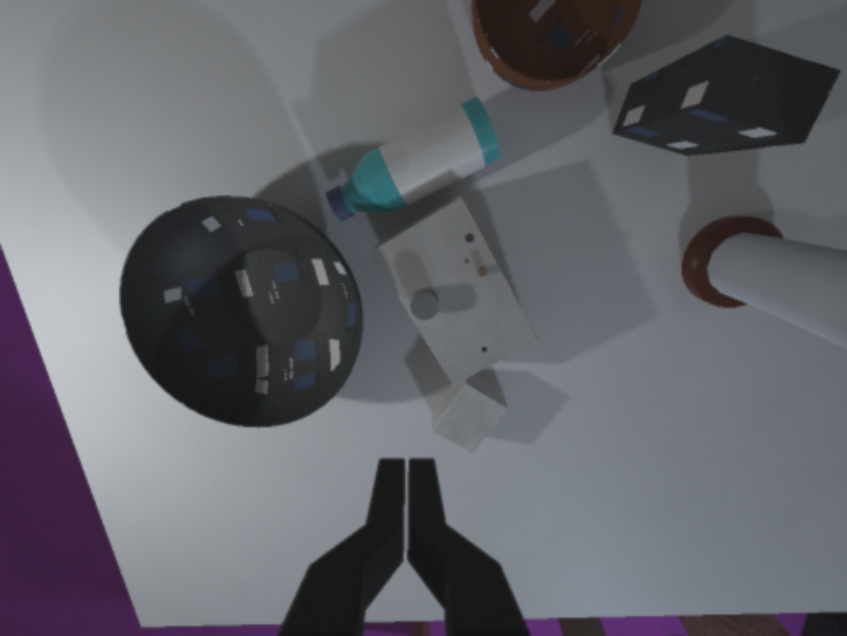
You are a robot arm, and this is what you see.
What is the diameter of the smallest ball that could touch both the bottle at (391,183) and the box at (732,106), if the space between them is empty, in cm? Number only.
11.0

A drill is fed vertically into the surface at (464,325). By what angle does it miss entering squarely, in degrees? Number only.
0

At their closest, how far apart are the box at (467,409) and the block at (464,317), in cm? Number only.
1.6

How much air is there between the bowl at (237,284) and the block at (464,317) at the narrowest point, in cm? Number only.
2.4

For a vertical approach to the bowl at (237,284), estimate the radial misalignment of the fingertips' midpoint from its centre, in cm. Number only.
16.5

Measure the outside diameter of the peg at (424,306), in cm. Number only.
2.5

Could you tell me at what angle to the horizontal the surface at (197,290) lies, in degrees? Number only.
36

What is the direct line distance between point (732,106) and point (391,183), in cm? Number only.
24.3

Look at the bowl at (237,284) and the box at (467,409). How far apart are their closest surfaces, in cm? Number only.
11.3

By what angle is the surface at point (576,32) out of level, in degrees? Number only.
0

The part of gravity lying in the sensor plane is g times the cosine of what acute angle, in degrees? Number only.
72

